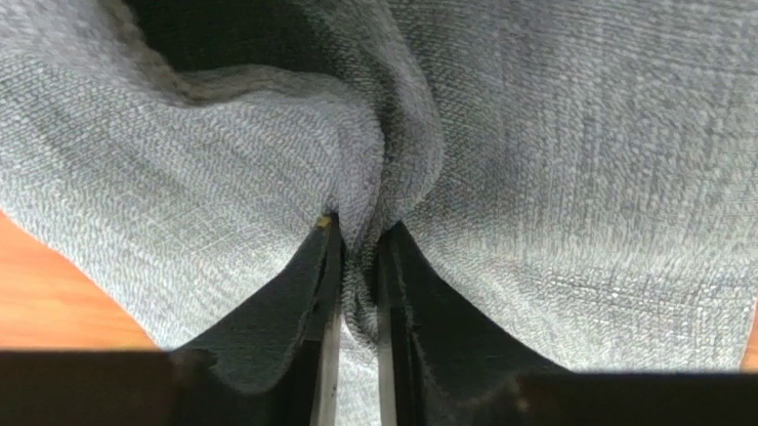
Is the napkin at column 593, row 51 right of the gripper or left of it?
a: right b: left
=> a
i need the depth for the napkin at column 593, row 51
a: 104 mm b: 71 mm
=> a
